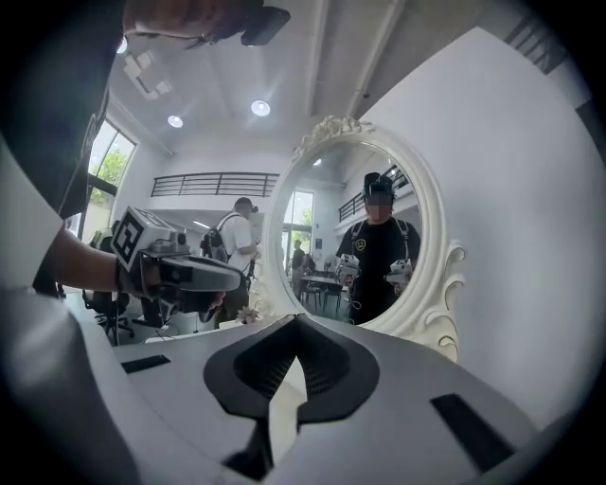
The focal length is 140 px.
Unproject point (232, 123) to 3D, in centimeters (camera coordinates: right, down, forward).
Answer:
(-204.6, -356.2, 333.5)

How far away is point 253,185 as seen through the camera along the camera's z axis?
3.749 metres

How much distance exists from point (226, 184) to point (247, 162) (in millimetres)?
901

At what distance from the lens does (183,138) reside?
3.304 m

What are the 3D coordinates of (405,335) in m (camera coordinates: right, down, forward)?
(0.212, 0.188, 0.224)

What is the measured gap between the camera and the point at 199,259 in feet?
0.646

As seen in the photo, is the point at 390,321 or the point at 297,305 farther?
the point at 297,305

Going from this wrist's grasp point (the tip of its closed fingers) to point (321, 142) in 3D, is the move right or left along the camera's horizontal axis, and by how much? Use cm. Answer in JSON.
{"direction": "right", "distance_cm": 7.8}

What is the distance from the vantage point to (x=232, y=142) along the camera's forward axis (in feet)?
12.443

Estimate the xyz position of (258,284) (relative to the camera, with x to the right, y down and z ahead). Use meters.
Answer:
(-0.162, 0.161, 0.533)

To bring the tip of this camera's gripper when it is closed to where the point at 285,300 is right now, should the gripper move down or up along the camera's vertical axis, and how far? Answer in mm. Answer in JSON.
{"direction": "down", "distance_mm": 140}

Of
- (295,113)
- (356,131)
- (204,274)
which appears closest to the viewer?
(204,274)

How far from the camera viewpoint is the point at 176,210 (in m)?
3.439

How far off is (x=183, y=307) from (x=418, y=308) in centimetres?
40.2

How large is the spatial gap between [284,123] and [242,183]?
2.177m

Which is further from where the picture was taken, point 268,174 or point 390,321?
point 268,174

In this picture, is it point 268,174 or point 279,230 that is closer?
point 279,230

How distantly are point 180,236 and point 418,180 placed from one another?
474 millimetres

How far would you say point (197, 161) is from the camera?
3620 millimetres

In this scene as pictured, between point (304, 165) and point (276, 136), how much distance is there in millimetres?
4515

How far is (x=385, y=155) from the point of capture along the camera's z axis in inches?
13.34

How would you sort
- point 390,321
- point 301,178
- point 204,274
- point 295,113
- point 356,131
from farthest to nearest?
point 295,113 > point 301,178 > point 356,131 > point 390,321 > point 204,274

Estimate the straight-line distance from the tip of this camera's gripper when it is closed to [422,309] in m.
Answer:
0.278

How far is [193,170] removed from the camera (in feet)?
11.748

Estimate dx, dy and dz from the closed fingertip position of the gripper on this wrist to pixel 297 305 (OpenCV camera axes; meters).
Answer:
(-0.004, 0.151, 0.341)

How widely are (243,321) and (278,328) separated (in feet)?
1.459

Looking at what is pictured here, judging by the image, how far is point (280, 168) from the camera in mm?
3910
